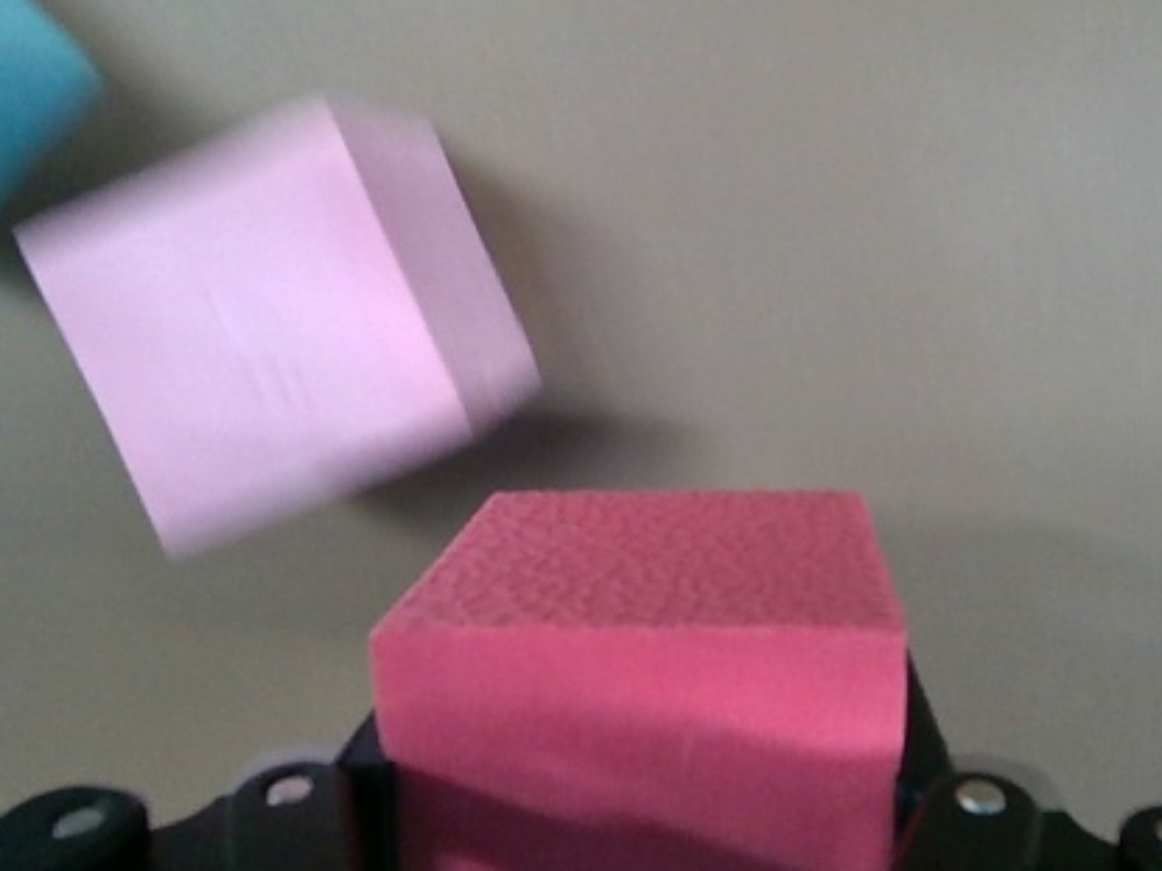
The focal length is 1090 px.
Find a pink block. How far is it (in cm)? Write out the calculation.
Position in the image: (281, 317)
Edges: (95, 403), (475, 229)
Size in pixels = √((475 - 95)² + (403 - 229)²) = 418 px
Real size ≈ 8.0 cm
Distance from the camera = focal length · real size / size in pixels = 1090 · 8.0 / 418 = 20.9 cm
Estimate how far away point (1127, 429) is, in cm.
24.7
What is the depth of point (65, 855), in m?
0.100
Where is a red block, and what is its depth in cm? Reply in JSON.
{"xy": [645, 695], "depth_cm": 11.5}
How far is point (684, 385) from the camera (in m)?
0.249
